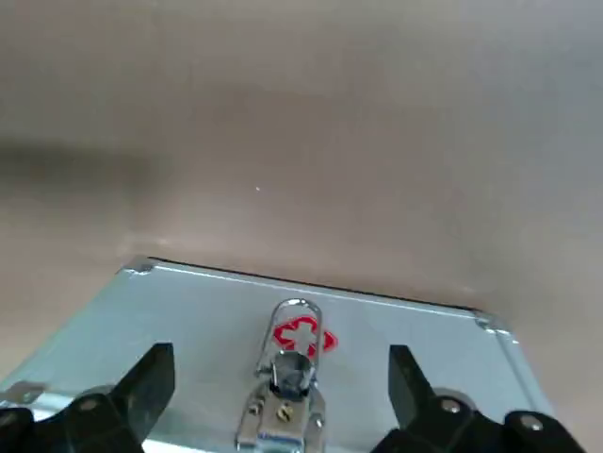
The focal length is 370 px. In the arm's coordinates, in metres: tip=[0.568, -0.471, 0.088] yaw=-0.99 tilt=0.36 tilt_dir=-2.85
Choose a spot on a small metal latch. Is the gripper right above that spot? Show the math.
Small metal latch: at (284, 414)
Spot straight below the gripper: (283, 350)
Offset right in the image ≈ 0.003 m
Offset up in the image ≈ -0.006 m
Image right, in the arm's axes = (cos(yaw), sin(yaw)) = (cos(-0.99), sin(-0.99)) = (0.549, -0.836)
Image up, in the arm's axes = (-sin(yaw), cos(yaw)) = (0.836, 0.549)
Move = offset right · image right + offset up · image up = 0.003 · (0.549, -0.836) + (-0.006) · (0.836, 0.549) = (-0.003, -0.006) m
Target = tip + move = (0.568, -0.471) + (-0.003, -0.006) = (0.565, -0.477) m
Distance to move = √((-0.003)² + (-0.006)²) = 0.007 m
Lined up (within 0.02 m)? 0.007 < 0.02, so yes
